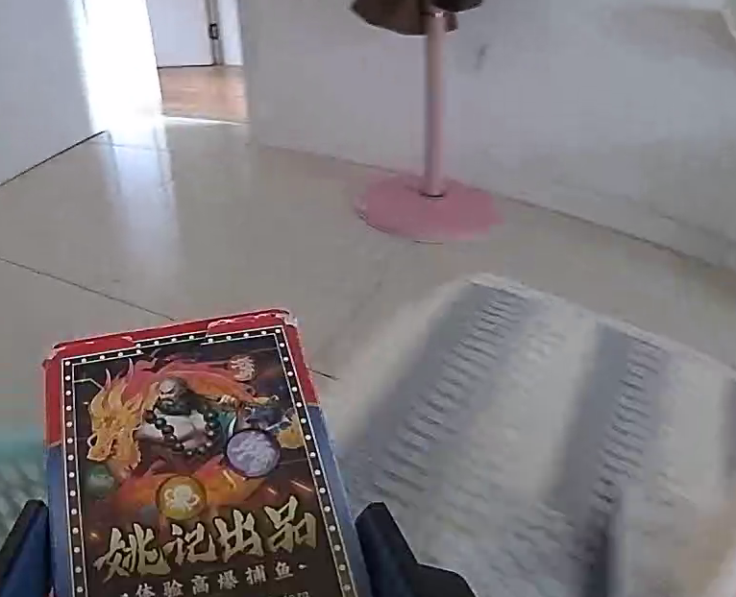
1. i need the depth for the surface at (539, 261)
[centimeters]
138.4
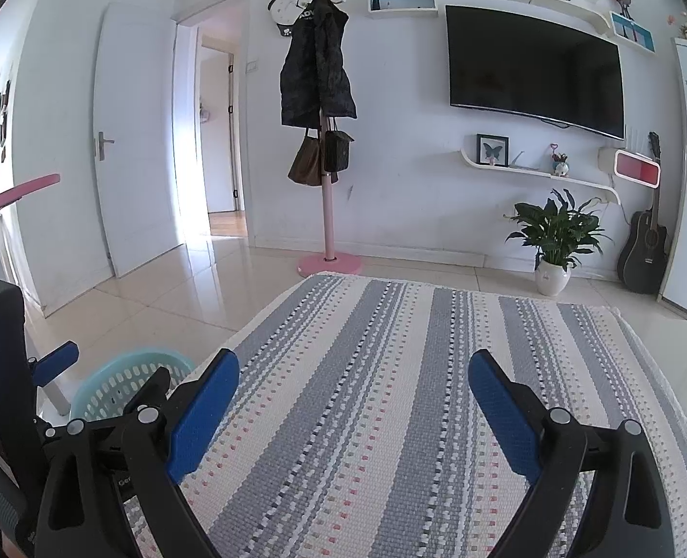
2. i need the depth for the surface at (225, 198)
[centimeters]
338.4
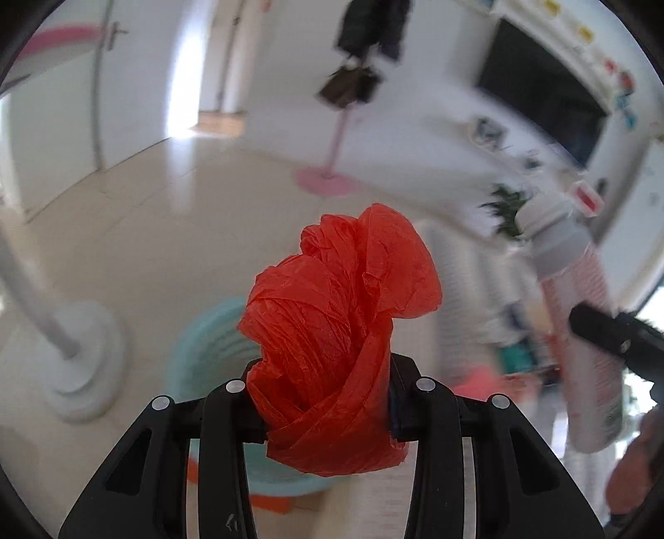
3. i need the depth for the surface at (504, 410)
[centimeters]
5.6
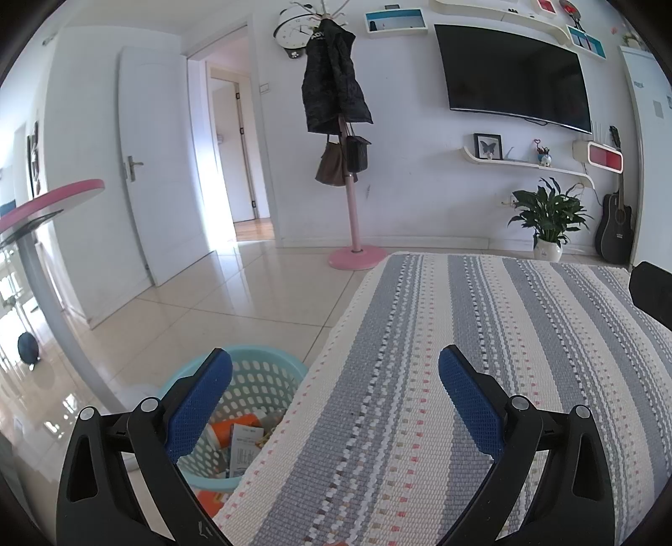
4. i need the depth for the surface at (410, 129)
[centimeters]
136.1
